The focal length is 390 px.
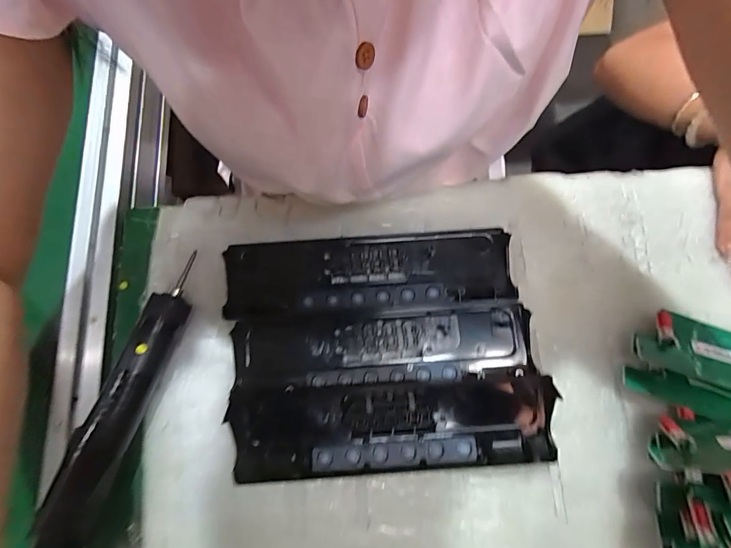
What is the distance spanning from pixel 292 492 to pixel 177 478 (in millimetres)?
93

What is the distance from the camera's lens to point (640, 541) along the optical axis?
299mm

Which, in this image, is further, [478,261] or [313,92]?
[478,261]

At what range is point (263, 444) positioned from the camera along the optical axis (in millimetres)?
302

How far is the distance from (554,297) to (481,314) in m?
0.070

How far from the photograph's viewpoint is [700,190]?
365 mm

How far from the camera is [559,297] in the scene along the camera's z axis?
1.130 ft

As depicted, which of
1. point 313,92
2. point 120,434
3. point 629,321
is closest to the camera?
point 313,92

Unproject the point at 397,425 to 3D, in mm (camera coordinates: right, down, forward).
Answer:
(25, 118, 300)

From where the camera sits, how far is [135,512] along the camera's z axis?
1.014ft

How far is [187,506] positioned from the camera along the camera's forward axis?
30.5 centimetres

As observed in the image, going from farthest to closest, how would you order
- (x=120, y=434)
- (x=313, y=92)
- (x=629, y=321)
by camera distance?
(x=629, y=321) > (x=120, y=434) > (x=313, y=92)

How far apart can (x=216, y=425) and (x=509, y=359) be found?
0.818ft

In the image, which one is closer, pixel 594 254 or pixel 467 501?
pixel 467 501

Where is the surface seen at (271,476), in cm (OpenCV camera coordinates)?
(-7.3, 15.7, 29.9)

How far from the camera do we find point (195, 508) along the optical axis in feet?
1.001

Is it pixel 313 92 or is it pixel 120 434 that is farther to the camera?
pixel 120 434

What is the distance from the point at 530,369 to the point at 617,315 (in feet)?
0.329

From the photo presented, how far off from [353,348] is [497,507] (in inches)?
6.66

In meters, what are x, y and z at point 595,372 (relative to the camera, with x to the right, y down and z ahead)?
(0.195, 0.083, 0.326)

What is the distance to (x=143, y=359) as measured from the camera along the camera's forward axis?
1.004 ft

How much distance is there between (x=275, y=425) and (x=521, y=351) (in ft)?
0.688

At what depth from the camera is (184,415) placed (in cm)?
32.0
